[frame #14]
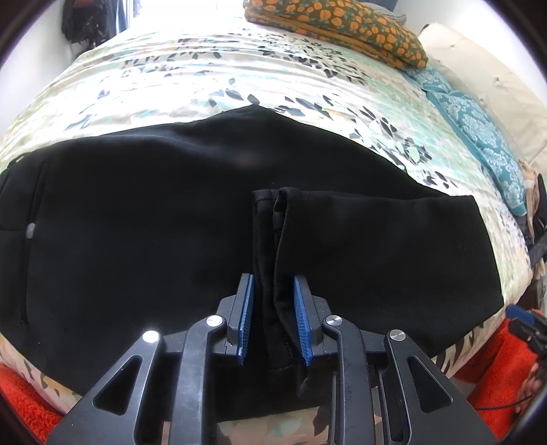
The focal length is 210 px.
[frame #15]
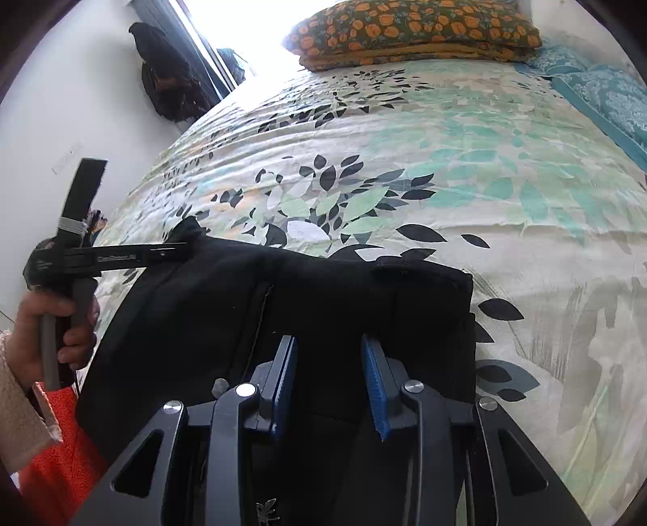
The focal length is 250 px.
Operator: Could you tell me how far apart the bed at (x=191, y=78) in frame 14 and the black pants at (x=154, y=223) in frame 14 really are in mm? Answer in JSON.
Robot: {"estimate_mm": 265}
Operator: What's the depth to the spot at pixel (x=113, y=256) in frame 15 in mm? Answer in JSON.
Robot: {"estimate_mm": 139}
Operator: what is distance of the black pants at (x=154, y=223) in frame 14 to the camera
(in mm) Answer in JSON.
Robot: {"estimate_mm": 119}
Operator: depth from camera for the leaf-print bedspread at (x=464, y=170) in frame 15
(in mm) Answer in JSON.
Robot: {"estimate_mm": 215}
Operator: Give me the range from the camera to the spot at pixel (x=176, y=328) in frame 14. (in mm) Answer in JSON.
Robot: {"estimate_mm": 100}
